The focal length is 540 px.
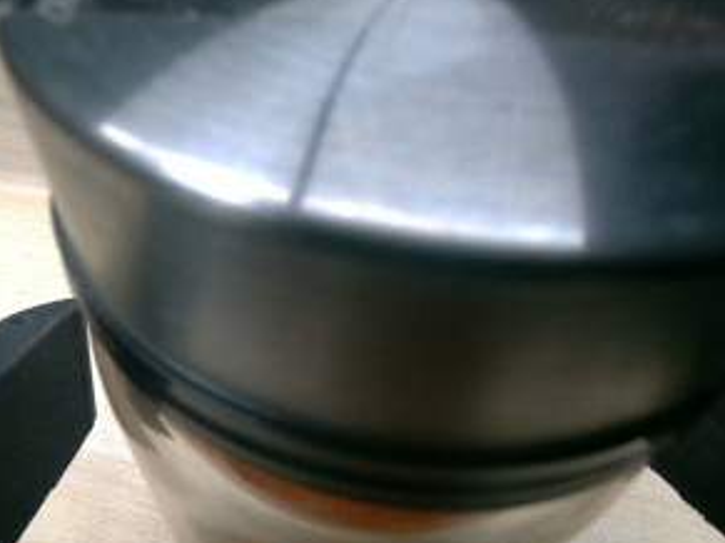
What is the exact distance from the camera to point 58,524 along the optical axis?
0.168 metres

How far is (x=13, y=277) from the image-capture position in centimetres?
22.8

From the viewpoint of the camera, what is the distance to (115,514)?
0.173m

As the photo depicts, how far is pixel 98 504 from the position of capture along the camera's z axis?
0.569ft

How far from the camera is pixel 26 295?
223 mm

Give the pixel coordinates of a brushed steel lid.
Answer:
(397, 267)
